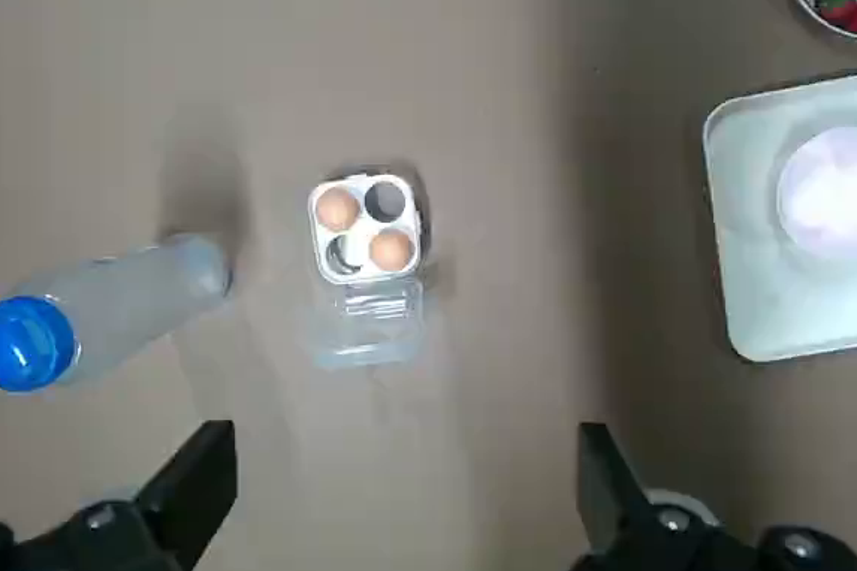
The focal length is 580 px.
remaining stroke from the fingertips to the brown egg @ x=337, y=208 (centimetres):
40.6
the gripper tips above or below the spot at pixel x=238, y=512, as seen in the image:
above
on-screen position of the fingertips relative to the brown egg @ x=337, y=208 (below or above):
below
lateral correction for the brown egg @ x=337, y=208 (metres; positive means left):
+0.098
